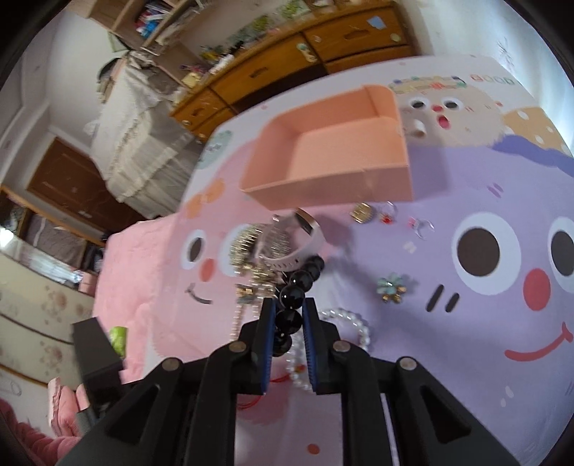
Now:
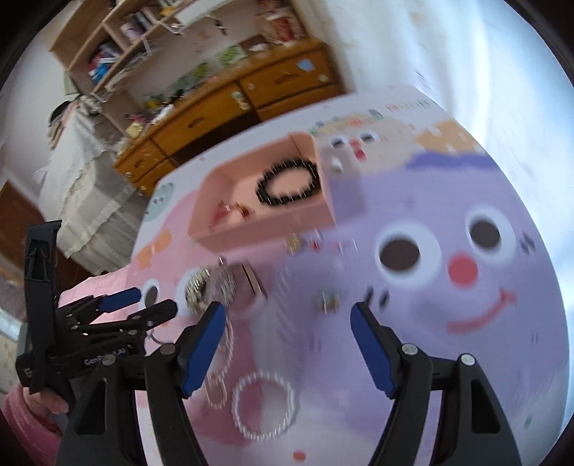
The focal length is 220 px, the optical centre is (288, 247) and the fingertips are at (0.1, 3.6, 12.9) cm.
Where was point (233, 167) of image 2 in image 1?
[298, 116]
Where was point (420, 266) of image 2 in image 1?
[497, 271]
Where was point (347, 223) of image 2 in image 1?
[425, 199]
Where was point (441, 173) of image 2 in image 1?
[529, 166]
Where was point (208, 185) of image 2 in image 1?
[268, 135]
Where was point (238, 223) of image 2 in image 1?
[299, 180]
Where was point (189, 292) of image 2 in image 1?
[235, 250]
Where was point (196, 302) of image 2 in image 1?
[242, 262]
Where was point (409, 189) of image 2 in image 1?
[495, 175]
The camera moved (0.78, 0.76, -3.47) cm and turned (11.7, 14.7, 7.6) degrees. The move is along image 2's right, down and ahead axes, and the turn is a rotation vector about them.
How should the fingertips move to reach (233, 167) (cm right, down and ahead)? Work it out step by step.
In image 1: (298, 116)
Lens distortion: too large to triangulate
Depth: about 31.1 cm
Right of the camera: about -8.2 cm
Down from the camera: about -12.1 cm
From the fingertips = (right, down, depth) - fingertips = (-8.2, -12.1, 31.1) - (0.1, 3.6, 12.9) = (-8.3, -15.7, 18.2) cm
If I closed now, would that point be between the fingertips? no
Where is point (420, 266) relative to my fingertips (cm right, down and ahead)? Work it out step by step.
In image 1: (497, 271)
Lens distortion: too large to triangulate
Depth: about 17.7 cm
Right of the camera: about 12.3 cm
Down from the camera: about 1.8 cm
From the fingertips = (right, down, depth) - fingertips = (12.3, 1.8, 17.7) - (0.1, 3.6, 12.9) = (12.2, -1.8, 4.8) cm
If I closed now, would that point be between the fingertips? no
